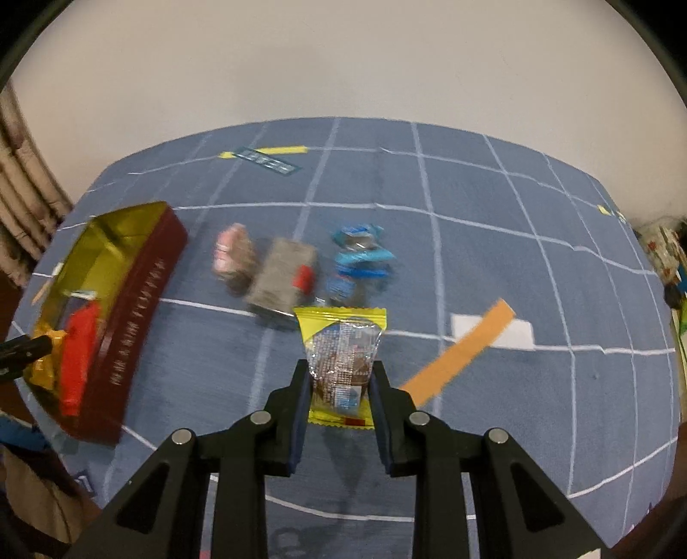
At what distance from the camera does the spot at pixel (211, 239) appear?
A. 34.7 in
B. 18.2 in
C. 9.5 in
C
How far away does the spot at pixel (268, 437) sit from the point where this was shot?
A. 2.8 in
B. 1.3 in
A
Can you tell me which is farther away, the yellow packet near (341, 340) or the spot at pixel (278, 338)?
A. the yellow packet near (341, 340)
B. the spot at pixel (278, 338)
B
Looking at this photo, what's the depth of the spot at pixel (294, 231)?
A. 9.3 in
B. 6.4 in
A
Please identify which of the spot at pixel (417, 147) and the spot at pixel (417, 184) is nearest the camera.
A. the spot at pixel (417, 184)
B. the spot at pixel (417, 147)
A
